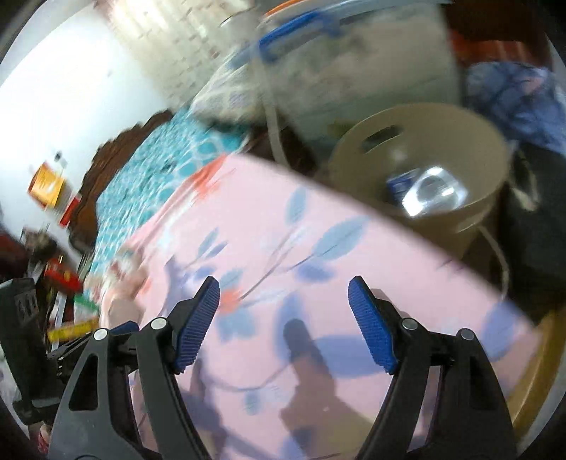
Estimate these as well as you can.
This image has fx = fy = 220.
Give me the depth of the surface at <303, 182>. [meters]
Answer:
0.225 m
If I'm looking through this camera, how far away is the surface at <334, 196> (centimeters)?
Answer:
18.8 cm
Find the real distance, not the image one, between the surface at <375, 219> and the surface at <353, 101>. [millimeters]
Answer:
285 mm
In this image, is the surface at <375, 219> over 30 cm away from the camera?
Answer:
no
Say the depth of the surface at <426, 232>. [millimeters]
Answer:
160 mm
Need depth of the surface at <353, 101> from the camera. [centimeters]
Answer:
32.5 cm
